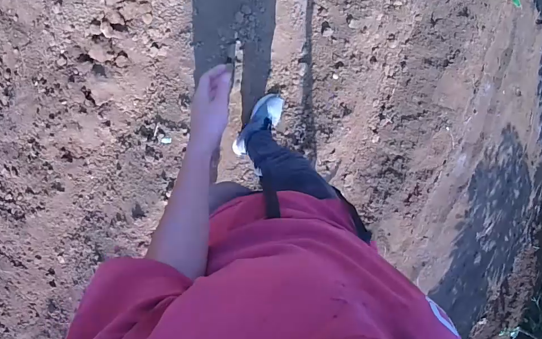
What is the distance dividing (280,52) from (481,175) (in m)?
1.266

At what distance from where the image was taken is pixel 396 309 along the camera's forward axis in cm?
25.0

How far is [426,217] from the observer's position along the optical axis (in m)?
1.607

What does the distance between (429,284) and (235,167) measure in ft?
4.208

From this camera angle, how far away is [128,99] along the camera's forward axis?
1206mm

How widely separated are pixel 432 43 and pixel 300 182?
1.182 meters

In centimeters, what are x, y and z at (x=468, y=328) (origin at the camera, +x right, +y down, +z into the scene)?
(135.4, 108.1, 188.4)

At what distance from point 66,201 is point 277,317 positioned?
128.3 cm

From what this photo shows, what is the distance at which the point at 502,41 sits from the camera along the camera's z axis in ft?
4.856

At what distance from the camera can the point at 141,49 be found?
3.815ft

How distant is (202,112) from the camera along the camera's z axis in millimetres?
560

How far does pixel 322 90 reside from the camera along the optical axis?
1385mm

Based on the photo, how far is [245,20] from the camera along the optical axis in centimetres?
114.5

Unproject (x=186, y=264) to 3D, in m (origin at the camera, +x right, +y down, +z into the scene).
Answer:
(-0.107, 0.126, 0.433)

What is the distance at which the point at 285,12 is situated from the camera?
4.214 feet

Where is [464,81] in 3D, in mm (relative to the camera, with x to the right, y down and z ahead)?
(961, -394, 1472)
